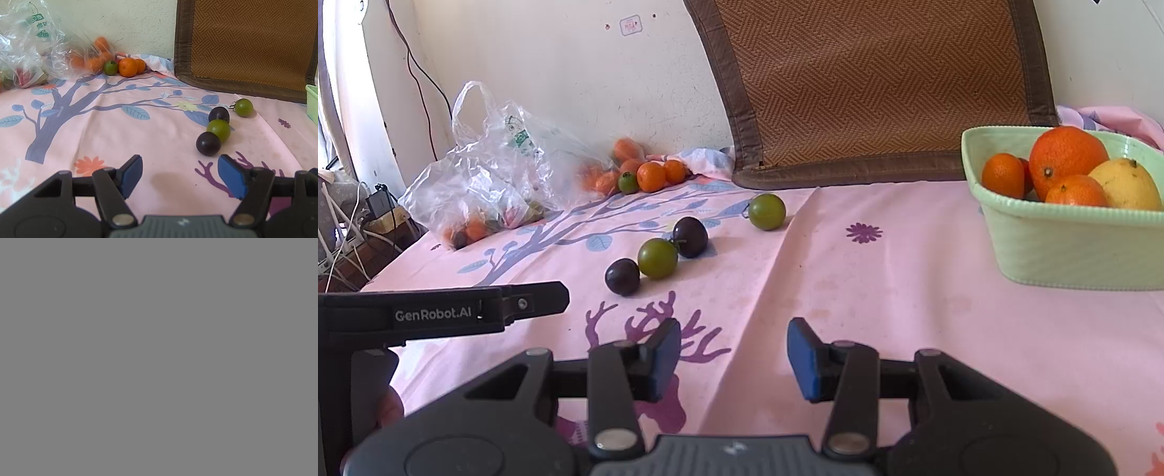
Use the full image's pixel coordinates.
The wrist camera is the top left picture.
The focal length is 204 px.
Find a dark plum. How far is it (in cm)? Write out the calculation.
Pixel: (208, 143)
Opposite edges: (200, 153), (215, 135)
Apparent span = sqrt((215 - 200)**2 + (153 - 135)**2) = 23 px
Actual span ~ 2.4 cm
Distance = focal length * actual span / apparent span = 204 * 2.4 / 23 = 21.3 cm
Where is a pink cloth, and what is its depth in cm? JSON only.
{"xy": [123, 131], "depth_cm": 22.2}
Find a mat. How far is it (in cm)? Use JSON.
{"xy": [249, 25], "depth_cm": 41.5}
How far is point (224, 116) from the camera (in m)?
0.253
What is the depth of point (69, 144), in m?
0.184
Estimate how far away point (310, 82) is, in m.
0.489
